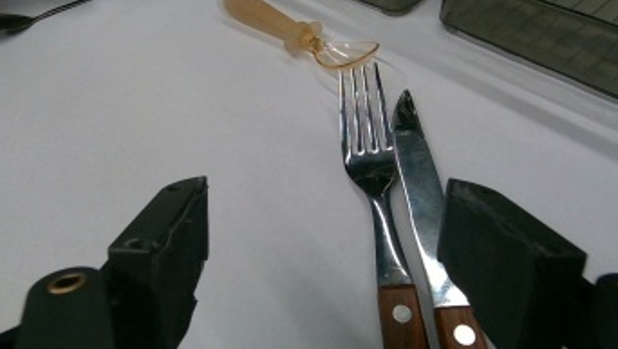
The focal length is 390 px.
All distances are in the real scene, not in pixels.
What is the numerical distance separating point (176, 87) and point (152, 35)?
6.8 cm

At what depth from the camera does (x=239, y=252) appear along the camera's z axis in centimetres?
16.0

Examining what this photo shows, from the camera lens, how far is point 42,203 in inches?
7.53

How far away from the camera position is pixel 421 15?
236mm

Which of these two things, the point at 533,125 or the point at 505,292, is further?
the point at 533,125

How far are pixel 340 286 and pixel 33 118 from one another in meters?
0.219

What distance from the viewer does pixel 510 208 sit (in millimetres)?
83

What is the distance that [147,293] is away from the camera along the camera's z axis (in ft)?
0.215

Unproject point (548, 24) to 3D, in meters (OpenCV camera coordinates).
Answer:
(0.105, -0.066, 0.178)

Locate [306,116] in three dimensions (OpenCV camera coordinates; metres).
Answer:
(-0.002, -0.029, 0.200)

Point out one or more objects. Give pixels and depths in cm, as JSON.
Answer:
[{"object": "fork", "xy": [373, 181], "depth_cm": 16.7}, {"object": "amber plastic spoon", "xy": [291, 24], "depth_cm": 23.1}]

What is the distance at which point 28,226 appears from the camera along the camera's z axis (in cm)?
18.4

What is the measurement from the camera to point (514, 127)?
0.178 m

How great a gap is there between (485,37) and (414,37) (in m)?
0.037

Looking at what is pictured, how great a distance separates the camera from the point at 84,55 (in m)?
0.270

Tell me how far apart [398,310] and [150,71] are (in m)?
0.205

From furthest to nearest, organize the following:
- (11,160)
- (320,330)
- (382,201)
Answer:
(11,160), (382,201), (320,330)

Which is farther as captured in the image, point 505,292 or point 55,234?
point 55,234
